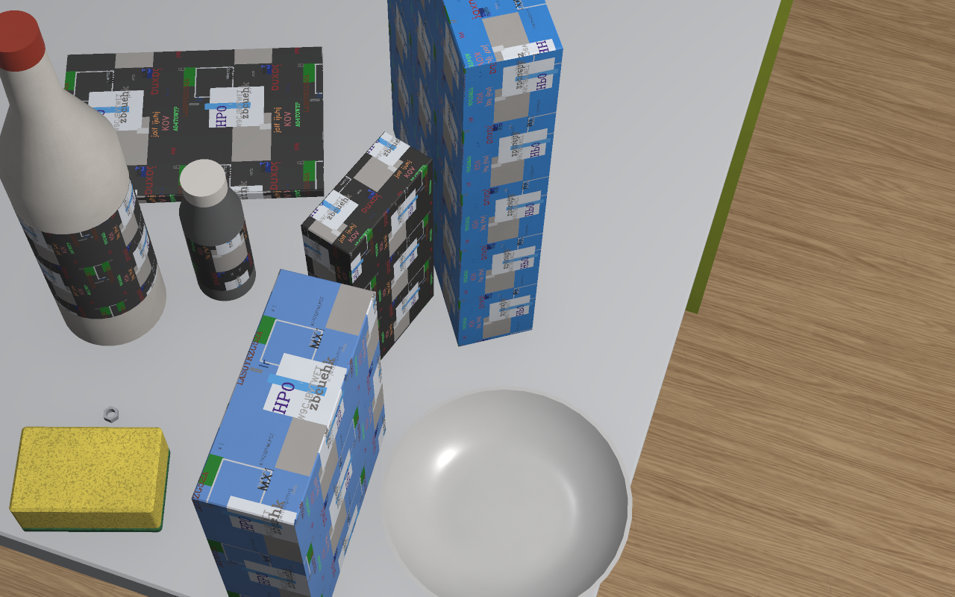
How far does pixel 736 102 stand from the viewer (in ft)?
3.91

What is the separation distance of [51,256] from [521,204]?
1.009 ft

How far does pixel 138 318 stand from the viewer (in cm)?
105.7

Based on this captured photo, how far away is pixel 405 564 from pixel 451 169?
0.26m

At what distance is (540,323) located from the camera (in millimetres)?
1089

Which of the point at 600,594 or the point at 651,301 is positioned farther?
the point at 600,594

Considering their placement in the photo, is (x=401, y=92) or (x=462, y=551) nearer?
(x=462, y=551)

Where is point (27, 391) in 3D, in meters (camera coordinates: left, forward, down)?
(0.316, 1.053, 0.065)

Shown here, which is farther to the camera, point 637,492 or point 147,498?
point 637,492

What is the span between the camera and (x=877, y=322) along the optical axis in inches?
76.32

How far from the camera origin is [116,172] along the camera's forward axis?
93.1 centimetres

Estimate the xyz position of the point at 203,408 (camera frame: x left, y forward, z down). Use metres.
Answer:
(0.192, 1.050, 0.077)

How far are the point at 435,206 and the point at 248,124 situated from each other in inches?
8.22

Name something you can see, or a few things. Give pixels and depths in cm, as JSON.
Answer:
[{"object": "bottle", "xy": [74, 197], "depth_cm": 91.3}]

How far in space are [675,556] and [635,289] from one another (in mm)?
749

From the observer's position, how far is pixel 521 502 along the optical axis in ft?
3.33

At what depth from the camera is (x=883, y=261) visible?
6.513 feet

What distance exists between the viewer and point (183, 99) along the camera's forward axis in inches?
46.11
